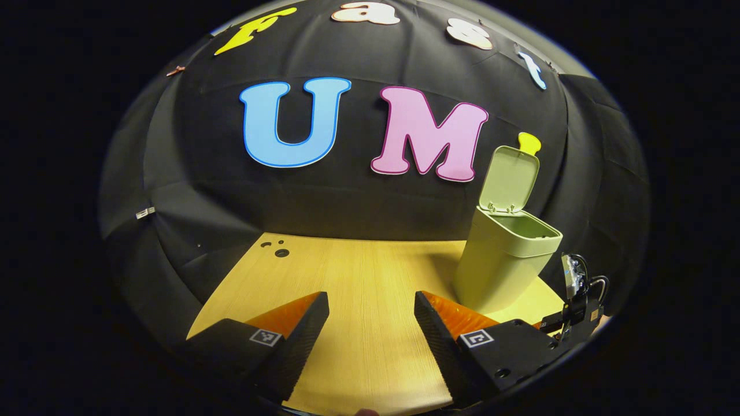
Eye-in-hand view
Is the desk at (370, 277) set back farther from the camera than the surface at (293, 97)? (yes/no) yes
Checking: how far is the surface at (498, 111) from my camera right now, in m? Looks like 0.428m.
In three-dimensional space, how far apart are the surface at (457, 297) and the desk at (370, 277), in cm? Best guess: 27.8cm.
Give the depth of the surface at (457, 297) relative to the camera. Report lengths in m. I'd say 0.454m.
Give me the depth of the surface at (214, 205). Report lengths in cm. About 52.1cm.
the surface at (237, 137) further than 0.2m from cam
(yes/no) yes
